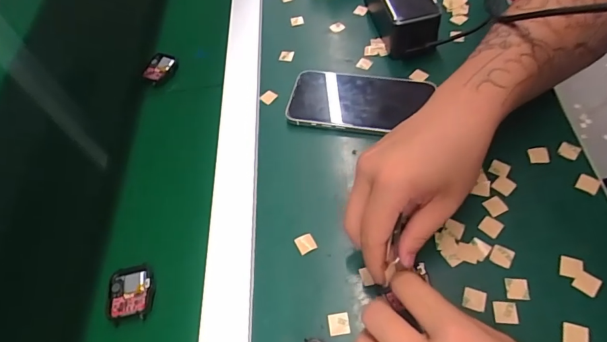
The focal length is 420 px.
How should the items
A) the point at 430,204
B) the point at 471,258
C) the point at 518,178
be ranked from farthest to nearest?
the point at 518,178 → the point at 471,258 → the point at 430,204

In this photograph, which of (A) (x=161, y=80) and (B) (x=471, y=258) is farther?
(A) (x=161, y=80)

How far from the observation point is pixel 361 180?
0.974 ft

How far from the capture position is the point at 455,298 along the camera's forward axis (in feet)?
1.041

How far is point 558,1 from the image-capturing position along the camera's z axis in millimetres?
351

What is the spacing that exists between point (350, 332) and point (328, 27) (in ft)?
1.188

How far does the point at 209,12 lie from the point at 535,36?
485mm

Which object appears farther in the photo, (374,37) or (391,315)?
(374,37)

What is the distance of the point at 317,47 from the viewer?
1.622ft

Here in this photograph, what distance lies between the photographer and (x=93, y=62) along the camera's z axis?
825 millimetres

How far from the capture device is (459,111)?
299 mm

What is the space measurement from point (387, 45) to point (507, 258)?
270 mm

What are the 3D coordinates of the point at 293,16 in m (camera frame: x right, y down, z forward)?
(-0.013, -0.198, 0.536)

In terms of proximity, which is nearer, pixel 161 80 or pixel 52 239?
pixel 161 80

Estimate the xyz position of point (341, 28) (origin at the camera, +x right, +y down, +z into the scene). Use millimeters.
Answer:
(46, -174, 509)

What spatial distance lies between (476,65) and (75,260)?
647mm

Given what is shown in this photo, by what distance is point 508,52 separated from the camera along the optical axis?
329mm

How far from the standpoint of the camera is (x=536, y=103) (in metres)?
0.382

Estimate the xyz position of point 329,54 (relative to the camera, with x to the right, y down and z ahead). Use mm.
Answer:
(30, -135, 484)

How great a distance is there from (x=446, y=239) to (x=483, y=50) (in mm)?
158

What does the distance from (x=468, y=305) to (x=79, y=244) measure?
61.0 centimetres

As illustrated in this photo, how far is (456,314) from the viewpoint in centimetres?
24.6

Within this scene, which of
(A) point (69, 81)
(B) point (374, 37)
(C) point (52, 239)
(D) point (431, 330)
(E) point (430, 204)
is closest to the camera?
(D) point (431, 330)
